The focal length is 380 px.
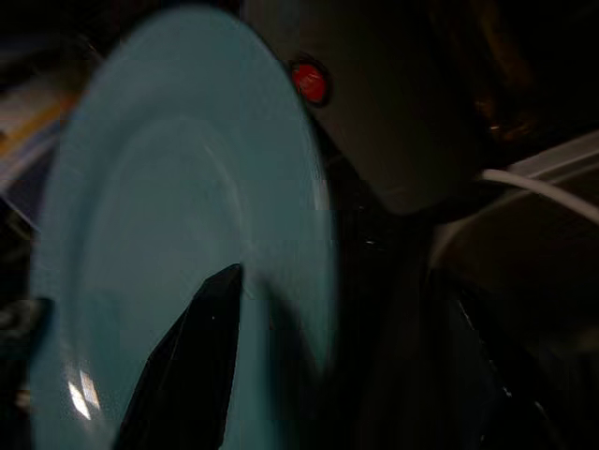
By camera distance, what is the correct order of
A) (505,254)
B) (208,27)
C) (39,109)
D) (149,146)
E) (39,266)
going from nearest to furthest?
1. (208,27)
2. (149,146)
3. (39,266)
4. (505,254)
5. (39,109)

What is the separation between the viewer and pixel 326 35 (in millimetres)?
307

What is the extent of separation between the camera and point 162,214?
0.160 meters

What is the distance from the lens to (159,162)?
0.161 meters

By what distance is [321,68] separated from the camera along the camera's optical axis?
323 mm

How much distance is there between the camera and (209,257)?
13.4 centimetres

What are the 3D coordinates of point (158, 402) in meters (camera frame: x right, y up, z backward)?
(-0.024, -0.032, -0.064)

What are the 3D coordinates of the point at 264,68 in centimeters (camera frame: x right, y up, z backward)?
(-1.0, 4.2, -10.7)

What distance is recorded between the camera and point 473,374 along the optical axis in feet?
0.242

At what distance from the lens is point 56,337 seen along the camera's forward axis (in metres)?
0.194

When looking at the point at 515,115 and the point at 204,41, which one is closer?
the point at 204,41

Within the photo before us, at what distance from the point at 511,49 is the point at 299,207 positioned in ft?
1.153

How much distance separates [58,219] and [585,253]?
0.417 m

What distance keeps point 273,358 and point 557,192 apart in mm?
336

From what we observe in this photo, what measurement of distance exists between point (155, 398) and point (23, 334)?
0.601 feet

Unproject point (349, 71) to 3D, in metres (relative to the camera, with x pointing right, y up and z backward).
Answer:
(0.042, 0.123, -0.320)

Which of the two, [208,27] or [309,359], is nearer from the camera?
[309,359]

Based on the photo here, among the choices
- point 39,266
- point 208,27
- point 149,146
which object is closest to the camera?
point 208,27

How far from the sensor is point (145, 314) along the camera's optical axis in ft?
0.534

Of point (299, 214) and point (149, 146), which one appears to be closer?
point (299, 214)

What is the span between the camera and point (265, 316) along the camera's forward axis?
0.103 metres

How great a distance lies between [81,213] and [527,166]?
36.6 cm

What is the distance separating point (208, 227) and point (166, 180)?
0.038 meters
